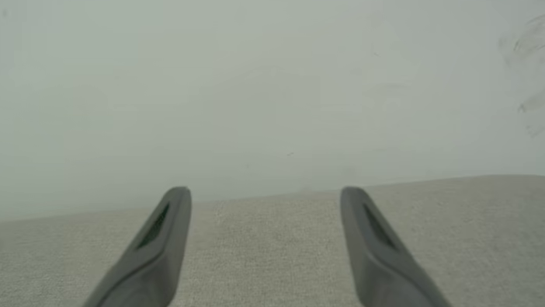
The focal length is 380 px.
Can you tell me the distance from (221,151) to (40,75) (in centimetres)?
29.9

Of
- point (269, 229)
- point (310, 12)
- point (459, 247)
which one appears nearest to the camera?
point (459, 247)

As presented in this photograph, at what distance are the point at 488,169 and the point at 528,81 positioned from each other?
0.144 m

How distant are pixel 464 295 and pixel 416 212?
4.84 inches

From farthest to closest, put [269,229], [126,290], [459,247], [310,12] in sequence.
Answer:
[310,12] > [269,229] > [459,247] > [126,290]

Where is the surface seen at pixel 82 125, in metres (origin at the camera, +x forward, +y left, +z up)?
(0.607, 0.306, 0.045)

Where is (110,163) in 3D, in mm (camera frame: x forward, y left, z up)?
(631, 272, -17)

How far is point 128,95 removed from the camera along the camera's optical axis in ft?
1.924

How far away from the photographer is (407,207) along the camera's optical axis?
15.78 inches

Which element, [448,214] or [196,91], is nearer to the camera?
[448,214]

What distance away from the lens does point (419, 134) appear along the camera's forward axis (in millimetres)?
605

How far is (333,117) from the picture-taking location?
596mm

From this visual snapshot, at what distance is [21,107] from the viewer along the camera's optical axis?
597 mm

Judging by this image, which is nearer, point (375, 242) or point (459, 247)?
point (375, 242)

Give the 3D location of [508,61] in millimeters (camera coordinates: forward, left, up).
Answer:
(561, -338, 132)

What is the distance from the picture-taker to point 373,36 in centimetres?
55.1

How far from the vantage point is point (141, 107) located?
59.4 centimetres

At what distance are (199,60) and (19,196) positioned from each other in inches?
16.40

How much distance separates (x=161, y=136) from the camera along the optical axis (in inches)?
24.05

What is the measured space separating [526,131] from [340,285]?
477 mm

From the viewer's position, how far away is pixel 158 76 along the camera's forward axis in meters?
0.575

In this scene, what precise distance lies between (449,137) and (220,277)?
449 mm
